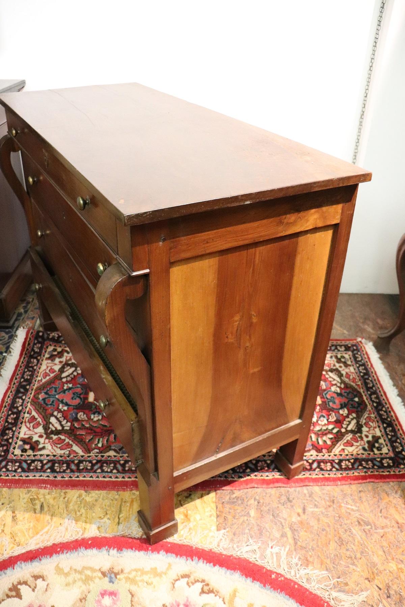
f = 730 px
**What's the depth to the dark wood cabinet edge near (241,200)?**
142.1 cm

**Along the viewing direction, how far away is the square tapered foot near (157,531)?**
178.9 cm

